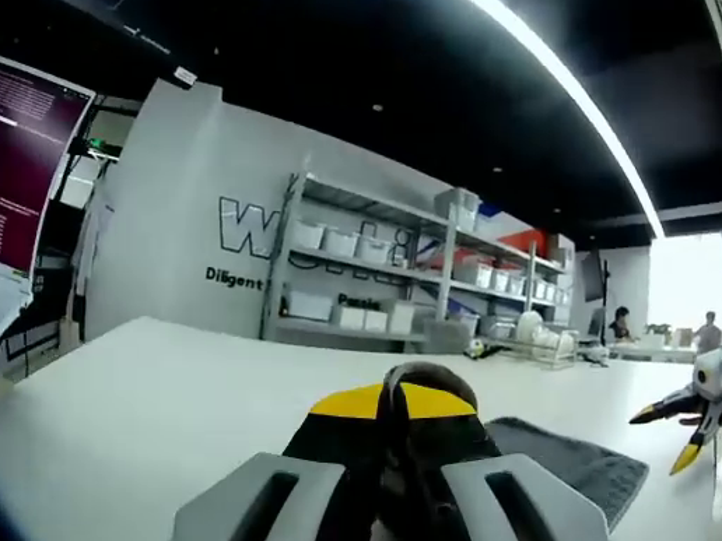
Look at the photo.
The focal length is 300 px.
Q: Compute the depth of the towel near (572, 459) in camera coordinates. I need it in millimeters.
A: 287 mm
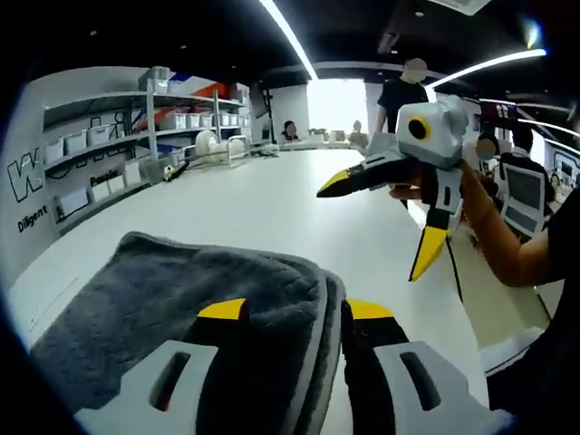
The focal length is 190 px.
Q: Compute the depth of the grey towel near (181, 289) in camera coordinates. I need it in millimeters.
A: 168 mm
